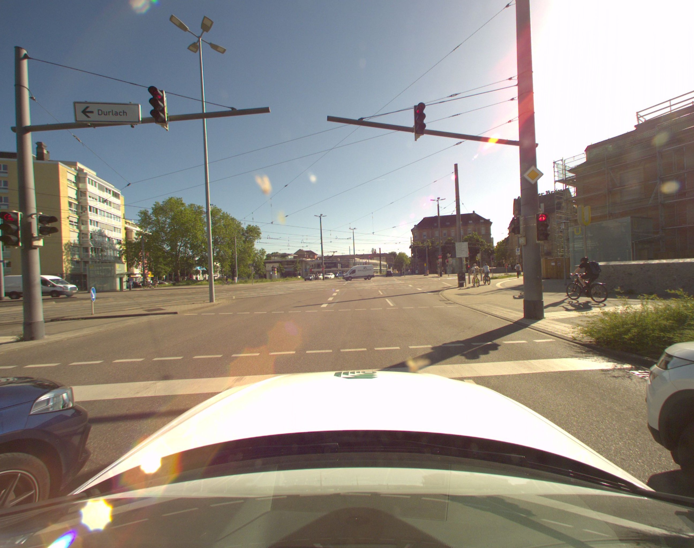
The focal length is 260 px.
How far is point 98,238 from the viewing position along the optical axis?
176ft

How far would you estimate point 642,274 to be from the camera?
11.0 m

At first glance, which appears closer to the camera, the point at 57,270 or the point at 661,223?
the point at 661,223

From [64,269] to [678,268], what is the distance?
2887 inches

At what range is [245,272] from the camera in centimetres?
7916

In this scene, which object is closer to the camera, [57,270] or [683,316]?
[683,316]

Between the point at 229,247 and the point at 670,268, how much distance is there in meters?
70.5

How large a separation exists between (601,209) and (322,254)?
42941 mm

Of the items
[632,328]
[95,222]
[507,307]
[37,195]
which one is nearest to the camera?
[632,328]

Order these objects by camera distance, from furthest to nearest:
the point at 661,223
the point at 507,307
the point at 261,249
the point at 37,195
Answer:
the point at 261,249 > the point at 661,223 > the point at 507,307 > the point at 37,195

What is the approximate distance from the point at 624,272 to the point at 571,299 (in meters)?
3.25

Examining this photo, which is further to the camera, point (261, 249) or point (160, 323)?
point (261, 249)

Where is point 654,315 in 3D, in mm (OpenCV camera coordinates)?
(5643, 800, 4838)

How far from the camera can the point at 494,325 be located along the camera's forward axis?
23.7ft

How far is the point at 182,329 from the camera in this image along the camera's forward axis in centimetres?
756

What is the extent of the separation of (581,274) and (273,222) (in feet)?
61.5

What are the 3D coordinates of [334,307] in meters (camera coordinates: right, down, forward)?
(-0.78, 1.58, 11.91)

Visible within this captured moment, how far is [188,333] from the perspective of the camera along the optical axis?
6944 millimetres

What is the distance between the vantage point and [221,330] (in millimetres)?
7313

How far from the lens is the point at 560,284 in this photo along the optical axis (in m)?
17.5

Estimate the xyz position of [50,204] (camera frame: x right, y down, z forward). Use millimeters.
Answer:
(-53008, -11880, 45639)

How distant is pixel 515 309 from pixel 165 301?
66.6ft

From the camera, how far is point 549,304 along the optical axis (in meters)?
10.1
